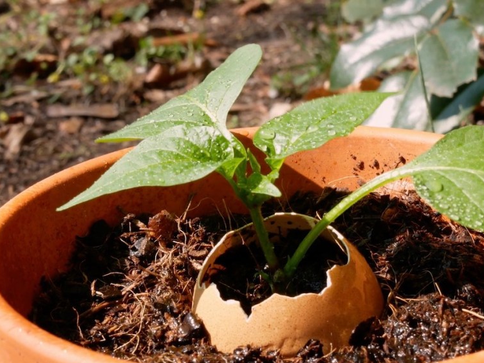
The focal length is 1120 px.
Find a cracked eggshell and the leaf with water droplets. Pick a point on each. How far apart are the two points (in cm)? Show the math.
Cracked eggshell: pixel (288, 311), depth ≈ 26.2 cm
Leaf with water droplets: pixel (164, 161), depth ≈ 25.6 cm
Gap across the image ≈ 4.4 cm
Depth gap = 26.2 − 25.6 = 0.6 cm
Distance = √(gap across the image² + depth gap²) = √(4.4² + 0.6²) = 4.4 cm
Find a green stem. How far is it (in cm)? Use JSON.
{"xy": [340, 211], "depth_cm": 26.4}
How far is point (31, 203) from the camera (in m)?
0.292
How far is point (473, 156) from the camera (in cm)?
26.4
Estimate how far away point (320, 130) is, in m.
0.272
